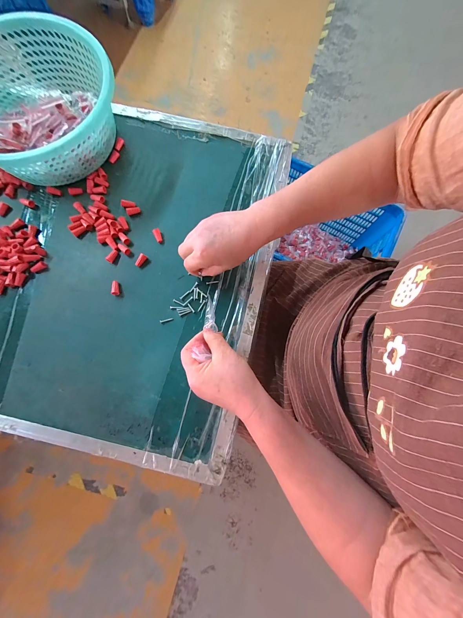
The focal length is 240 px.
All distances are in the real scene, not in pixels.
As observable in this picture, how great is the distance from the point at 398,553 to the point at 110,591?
124.3cm

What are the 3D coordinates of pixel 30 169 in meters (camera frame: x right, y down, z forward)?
(-0.314, -0.217, 0.383)

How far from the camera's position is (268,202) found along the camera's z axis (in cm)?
32.1

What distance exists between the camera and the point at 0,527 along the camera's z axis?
0.98m

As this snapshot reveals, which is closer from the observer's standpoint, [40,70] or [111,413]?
[111,413]

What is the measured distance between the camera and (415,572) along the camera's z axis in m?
0.18

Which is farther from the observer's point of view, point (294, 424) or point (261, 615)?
point (261, 615)

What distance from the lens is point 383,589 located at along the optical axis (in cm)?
19.2

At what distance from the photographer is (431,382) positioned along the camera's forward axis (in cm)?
16.2

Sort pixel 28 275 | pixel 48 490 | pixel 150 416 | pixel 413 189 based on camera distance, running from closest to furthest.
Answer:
1. pixel 413 189
2. pixel 150 416
3. pixel 28 275
4. pixel 48 490

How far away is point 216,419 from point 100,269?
0.31 m

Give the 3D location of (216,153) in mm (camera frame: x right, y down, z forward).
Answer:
(-30, -298, 468)

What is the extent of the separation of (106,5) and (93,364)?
2.33 metres

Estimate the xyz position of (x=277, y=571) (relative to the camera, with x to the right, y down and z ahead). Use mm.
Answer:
(186, 1066, 997)

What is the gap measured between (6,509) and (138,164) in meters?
1.42

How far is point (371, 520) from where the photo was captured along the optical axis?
9.51 inches

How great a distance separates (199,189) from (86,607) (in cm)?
144.1

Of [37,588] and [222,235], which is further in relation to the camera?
[37,588]

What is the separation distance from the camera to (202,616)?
913mm

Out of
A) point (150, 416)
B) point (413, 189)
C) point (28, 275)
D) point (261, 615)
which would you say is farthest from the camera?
point (261, 615)

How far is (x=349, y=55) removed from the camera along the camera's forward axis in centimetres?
161.0

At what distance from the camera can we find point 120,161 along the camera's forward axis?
1.523 feet

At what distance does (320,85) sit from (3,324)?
2.07 meters
